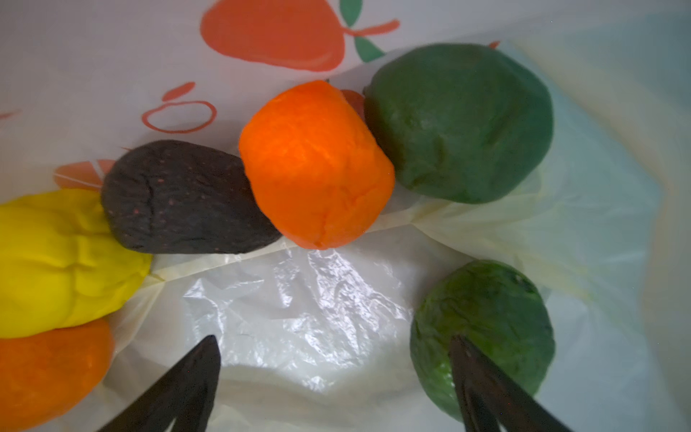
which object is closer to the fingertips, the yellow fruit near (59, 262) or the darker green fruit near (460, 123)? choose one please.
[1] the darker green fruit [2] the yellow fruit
[1]
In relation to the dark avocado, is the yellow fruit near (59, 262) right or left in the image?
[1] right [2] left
[2]
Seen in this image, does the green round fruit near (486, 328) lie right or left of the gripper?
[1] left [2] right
[2]
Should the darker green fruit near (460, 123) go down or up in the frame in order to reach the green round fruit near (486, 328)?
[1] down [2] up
[1]
